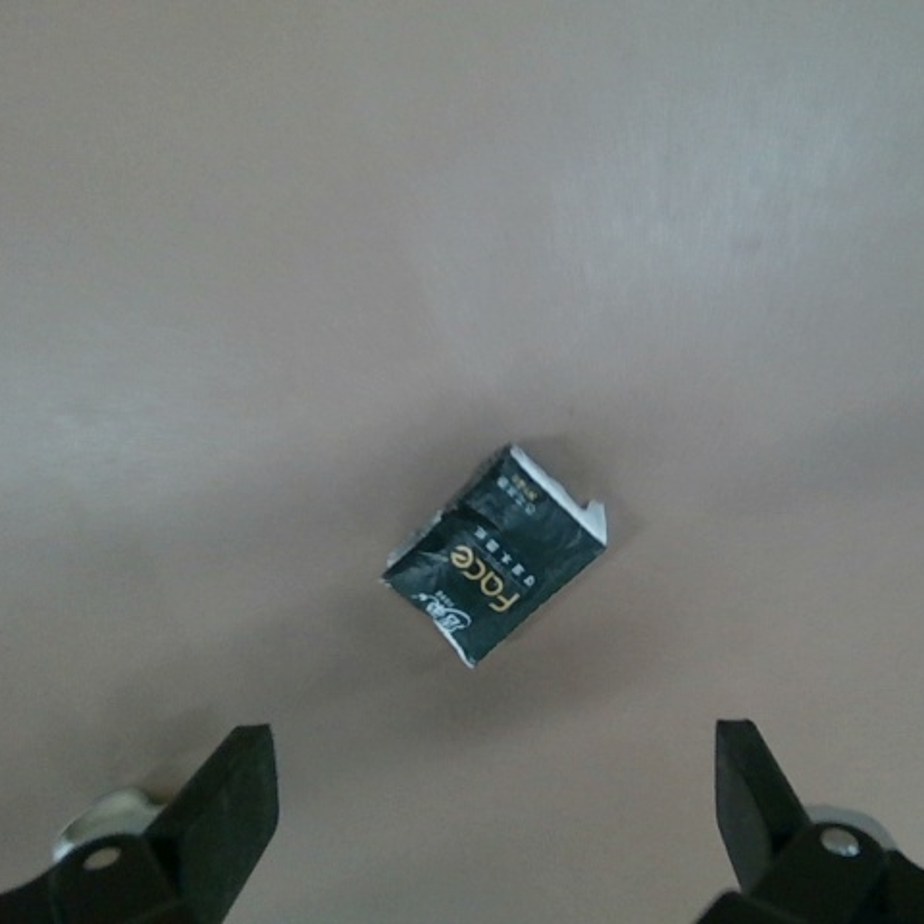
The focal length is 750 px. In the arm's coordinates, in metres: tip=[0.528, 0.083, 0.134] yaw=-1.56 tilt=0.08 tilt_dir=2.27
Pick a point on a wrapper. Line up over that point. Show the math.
Wrapper: pixel (493, 553)
Going straight down, the gripper lands at: (532, 569)
Error right in the picture: about -0.015 m
Error up in the picture: about 0.007 m
Picture right, in the arm's axes = (cos(yaw), sin(yaw)) = (cos(-1.56), sin(-1.56)) = (0.011, -1.000)
Picture up, in the arm's axes = (-sin(yaw), cos(yaw)) = (1.000, 0.011)
Move = error right * picture right + error up * picture up = -0.015 * (0.011, -1.000) + 0.007 * (1.000, 0.011) = (0.007, 0.015) m
New position = tip + move = (0.528, 0.083) + (0.007, 0.015) = (0.535, 0.098) m
Distance to move = sqrt(0.007^2 + 0.015^2) = 0.017 m
Lined up already (within 0.02 m)? 0.017 < 0.02, so yes
